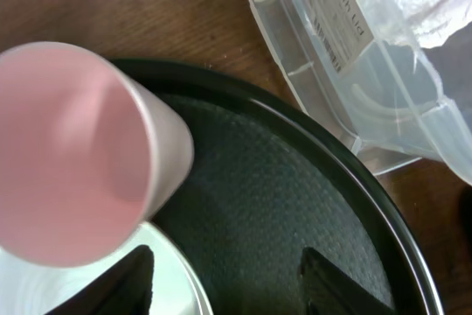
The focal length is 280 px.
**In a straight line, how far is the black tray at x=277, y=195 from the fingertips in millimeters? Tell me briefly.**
Estimated at 83 mm.

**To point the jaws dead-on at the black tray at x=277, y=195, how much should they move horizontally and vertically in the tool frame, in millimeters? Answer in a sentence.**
It's 32 mm to the right and 20 mm down in the gripper's frame.

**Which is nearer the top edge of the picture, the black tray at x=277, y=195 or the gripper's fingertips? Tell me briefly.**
The black tray at x=277, y=195 is closer to the top edge than the gripper's fingertips.

